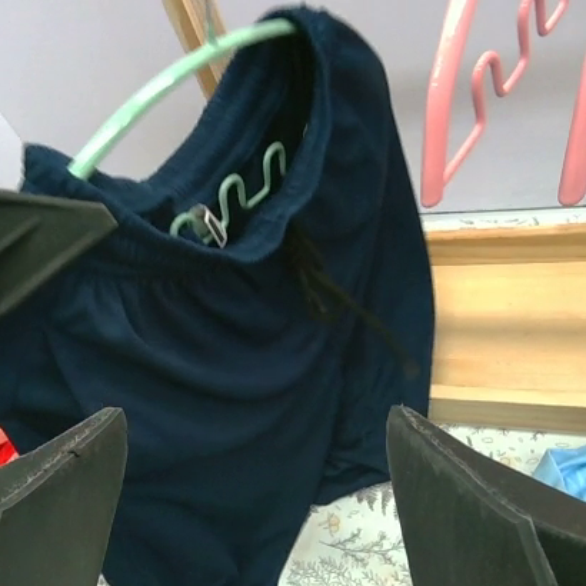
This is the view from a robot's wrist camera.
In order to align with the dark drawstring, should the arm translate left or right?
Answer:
Right, no doubt.
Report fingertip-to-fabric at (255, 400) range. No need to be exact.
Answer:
approx 269 mm
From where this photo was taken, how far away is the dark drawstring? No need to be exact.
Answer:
Maybe 408 mm.
